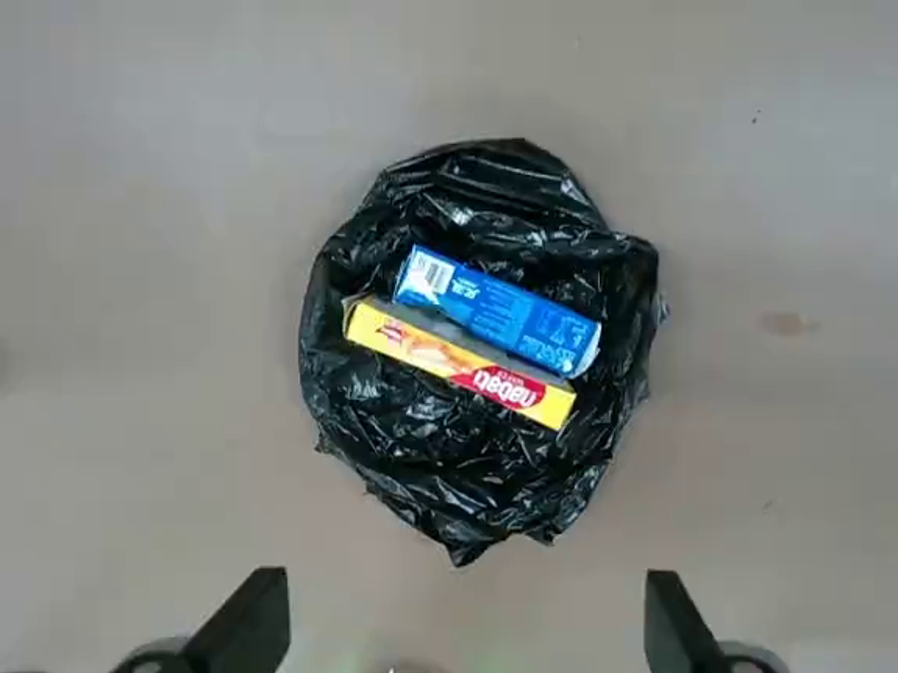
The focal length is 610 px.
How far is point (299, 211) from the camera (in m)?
0.550
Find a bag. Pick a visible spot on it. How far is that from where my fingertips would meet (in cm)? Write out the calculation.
Where the fingertips would meet: at (470, 580), depth ≈ 15.6 cm
Bag: at (467, 469), depth ≈ 62.1 cm
Forward = object depth - fingertip depth = 62.1 - 15.6 = 46.5 cm
Right of the fingertips ≈ -2.7 cm
Down from the fingertips ≈ 3.7 cm
Total distance = √(forward² + right² + down²) = √(46.5² + (-2.7)² + 3.7²) = 46.7 cm
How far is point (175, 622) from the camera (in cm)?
68.5
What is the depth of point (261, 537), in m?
0.655
